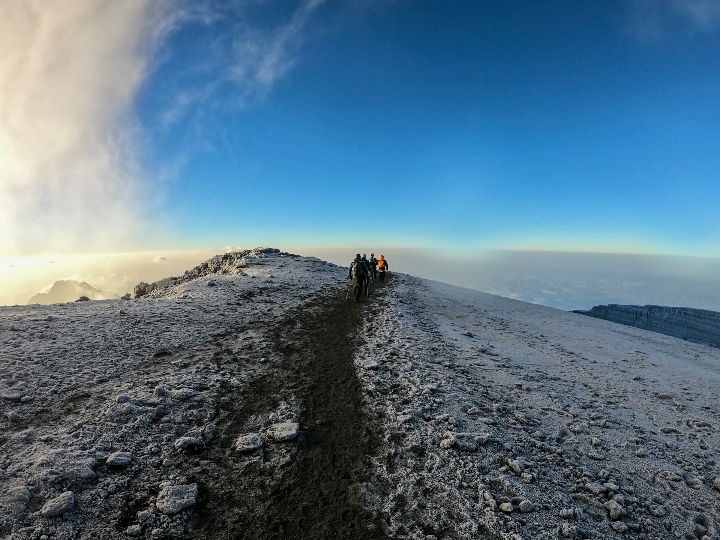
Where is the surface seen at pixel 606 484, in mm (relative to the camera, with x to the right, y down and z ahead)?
(3611, 3144, 4574)

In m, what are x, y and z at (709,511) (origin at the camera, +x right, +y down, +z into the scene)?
(4.75, 3.28, 4.23)

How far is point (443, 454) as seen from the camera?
200 inches

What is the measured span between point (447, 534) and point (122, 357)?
876 centimetres

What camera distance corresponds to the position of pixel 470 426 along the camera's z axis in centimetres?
590

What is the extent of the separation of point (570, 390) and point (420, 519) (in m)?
6.66

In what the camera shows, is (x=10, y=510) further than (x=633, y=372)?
No

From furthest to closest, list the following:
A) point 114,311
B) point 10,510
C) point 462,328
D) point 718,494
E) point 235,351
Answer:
point 462,328 → point 114,311 → point 235,351 → point 718,494 → point 10,510

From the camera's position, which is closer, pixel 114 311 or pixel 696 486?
pixel 696 486

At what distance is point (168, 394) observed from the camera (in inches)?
255

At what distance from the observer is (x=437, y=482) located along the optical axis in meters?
4.52

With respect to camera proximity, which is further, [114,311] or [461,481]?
[114,311]

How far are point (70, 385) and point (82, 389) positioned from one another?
303mm

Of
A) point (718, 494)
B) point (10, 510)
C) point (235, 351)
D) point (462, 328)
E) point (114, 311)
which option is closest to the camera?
point (10, 510)

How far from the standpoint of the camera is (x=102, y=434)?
202 inches

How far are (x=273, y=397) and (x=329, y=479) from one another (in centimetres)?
278

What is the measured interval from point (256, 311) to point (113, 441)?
9430 millimetres

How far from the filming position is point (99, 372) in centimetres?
739

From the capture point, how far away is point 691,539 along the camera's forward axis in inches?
150

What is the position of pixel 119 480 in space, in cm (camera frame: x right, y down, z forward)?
(-329, 288, 426)

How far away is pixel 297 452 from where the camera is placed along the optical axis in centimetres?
516

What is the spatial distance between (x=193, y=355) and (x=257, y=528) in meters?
6.39

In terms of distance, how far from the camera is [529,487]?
14.5 ft
